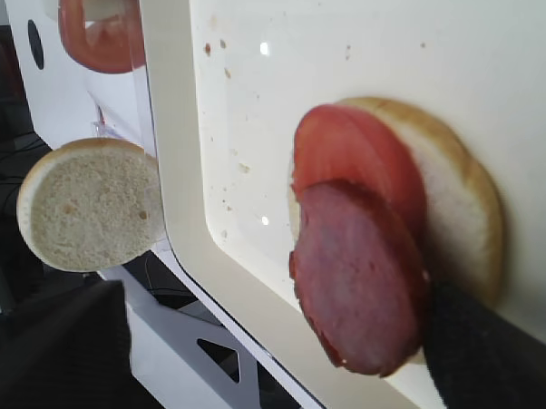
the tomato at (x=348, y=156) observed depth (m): 0.136
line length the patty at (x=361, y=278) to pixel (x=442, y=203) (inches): 1.2
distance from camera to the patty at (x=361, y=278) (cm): 12.6
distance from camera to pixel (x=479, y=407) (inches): 3.7
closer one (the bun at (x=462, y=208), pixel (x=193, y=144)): bun at (x=462, y=208)
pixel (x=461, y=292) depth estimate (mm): 108
